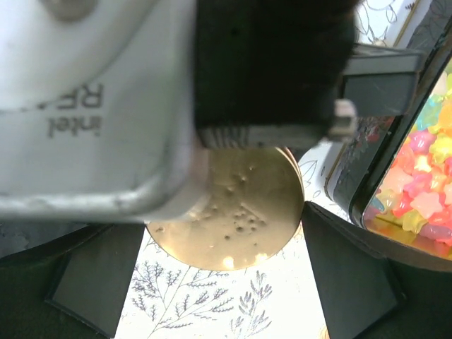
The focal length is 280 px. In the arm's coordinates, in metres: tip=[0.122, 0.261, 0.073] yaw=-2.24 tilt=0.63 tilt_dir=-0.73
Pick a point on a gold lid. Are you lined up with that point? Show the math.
Gold lid: pixel (250, 218)
Going straight down, the gripper lands at: (221, 178)
Gap right in the picture: about 0.013 m
Gap up in the picture: about -0.002 m
Picture right, in the arm's axes = (cos(yaw), sin(yaw)) = (cos(-2.24), sin(-2.24)) = (-0.620, -0.784)
Picture up, in the arm's axes = (-sin(yaw), cos(yaw)) = (0.784, -0.620)
Move = gap right * picture right + gap up * picture up = 0.013 * (-0.620, -0.784) + (-0.002) * (0.784, -0.620) = (-0.010, -0.009) m
Target = tip + move = (0.122, 0.261) + (-0.010, -0.009) = (0.112, 0.252) m
Length of the move = sqrt((-0.010)^2 + (-0.009)^2) = 0.013 m
Lined up (within 0.02 m)? 0.013 < 0.02, so yes
